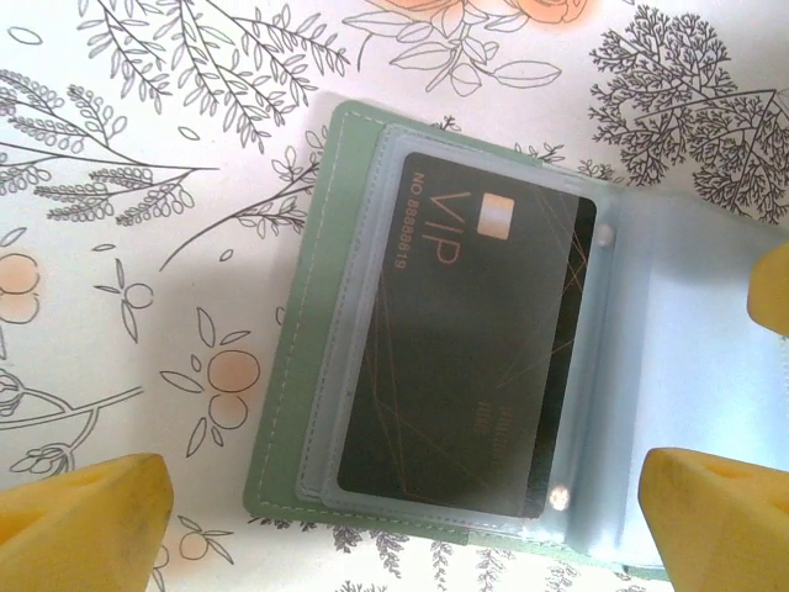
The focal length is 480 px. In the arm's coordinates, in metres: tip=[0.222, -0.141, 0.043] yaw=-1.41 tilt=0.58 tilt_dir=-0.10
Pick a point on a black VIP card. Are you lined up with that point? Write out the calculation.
Black VIP card: at (453, 428)
Spot straight below the gripper: (391, 449)
Gap right in the image ≈ 0.015 m
Gap up in the image ≈ 0.004 m
Image right, in the arm's axes = (cos(yaw), sin(yaw)) = (cos(-1.41), sin(-1.41)) = (0.160, -0.987)
Image up, in the arm's axes = (-sin(yaw), cos(yaw)) = (0.987, 0.160)
Move = gap right × image right + gap up × image up = 0.015 × (0.160, -0.987) + 0.004 × (0.987, 0.160) = (0.006, -0.014) m
Goal = tip + move = (0.222, -0.141) + (0.006, -0.014) = (0.228, -0.155) m
Length of the move = √(0.006² + (-0.014)²) = 0.015 m
Lined up (within 0.02 m)? 0.015 < 0.02, so yes
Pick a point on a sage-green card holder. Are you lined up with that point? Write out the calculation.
Sage-green card holder: at (494, 484)
Spot straight below the gripper: (391, 449)
Gap right in the image ≈ 0.026 m
Gap up in the image ≈ -0.010 m
Image right, in the arm's axes = (cos(yaw), sin(yaw)) = (cos(-1.41), sin(-1.41)) = (0.160, -0.987)
Image up, in the arm's axes = (-sin(yaw), cos(yaw)) = (0.987, 0.160)
Move = gap right × image right + gap up × image up = 0.026 × (0.160, -0.987) + (-0.010) × (0.987, 0.160) = (-0.006, -0.027) m
Goal = tip + move = (0.222, -0.141) + (-0.006, -0.027) = (0.216, -0.168) m
Length of the move = √((-0.006)² + (-0.027)²) = 0.028 m
Lined up (within 0.02 m)? 0.028 ≥ 0.02, so no
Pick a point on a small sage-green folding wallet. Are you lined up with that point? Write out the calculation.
Small sage-green folding wallet: at (363, 142)
Spot straight below the gripper: (391, 449)
Gap right in the image ≈ -0.007 m
Gap up in the image ≈ 0.078 m
Image right, in the arm's axes = (cos(yaw), sin(yaw)) = (cos(-1.41), sin(-1.41)) = (0.160, -0.987)
Image up, in the arm's axes = (-sin(yaw), cos(yaw)) = (0.987, 0.160)
Move = gap right × image right + gap up × image up = -0.007 × (0.160, -0.987) + 0.078 × (0.987, 0.160) = (0.076, 0.019) m
Goal = tip + move = (0.222, -0.141) + (0.076, 0.019) = (0.298, -0.122) m
Length of the move = √(0.076² + 0.019²) = 0.078 m
Lined up (within 0.02 m)? 0.078 ≥ 0.02, so no
